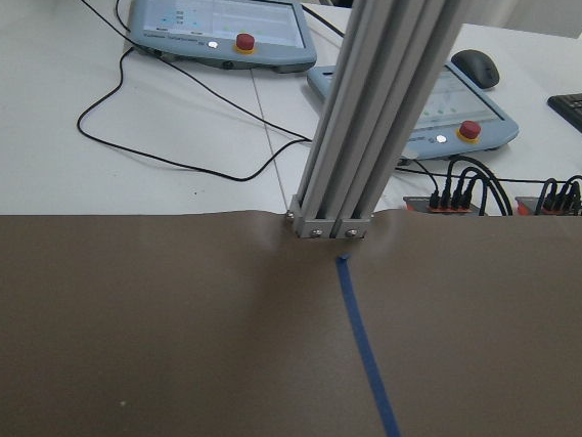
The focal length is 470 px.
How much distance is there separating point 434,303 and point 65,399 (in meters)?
0.28

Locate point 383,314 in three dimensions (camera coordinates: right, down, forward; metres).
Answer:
(0.073, 0.076, 0.379)

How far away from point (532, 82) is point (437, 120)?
37.3 centimetres

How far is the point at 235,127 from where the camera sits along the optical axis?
2.185ft

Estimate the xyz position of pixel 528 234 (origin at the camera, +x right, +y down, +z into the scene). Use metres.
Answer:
(0.240, 0.017, 0.483)

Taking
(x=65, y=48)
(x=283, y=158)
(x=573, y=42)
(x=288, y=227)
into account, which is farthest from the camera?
(x=573, y=42)

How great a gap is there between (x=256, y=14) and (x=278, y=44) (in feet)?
0.34

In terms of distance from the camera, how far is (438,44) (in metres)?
0.29

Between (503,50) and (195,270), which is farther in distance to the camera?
(503,50)

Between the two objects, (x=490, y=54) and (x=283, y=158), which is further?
(x=490, y=54)

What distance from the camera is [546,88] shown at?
95.2 centimetres

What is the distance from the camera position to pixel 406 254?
0.43m

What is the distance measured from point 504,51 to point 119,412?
104.9cm

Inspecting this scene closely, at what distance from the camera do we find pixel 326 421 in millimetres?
314

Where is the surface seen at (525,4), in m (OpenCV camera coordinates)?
(1.013, -0.925, 2.044)

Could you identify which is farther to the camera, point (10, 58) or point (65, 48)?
point (65, 48)

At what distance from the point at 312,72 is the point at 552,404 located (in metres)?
0.56

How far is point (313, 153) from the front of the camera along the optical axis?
361 millimetres

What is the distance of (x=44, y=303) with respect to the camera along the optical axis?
1.065 feet

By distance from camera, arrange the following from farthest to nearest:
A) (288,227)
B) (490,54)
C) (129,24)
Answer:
(490,54) > (129,24) > (288,227)

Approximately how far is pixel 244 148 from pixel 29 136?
0.27m

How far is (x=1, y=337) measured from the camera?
0.997 feet

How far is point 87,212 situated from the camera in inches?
20.40
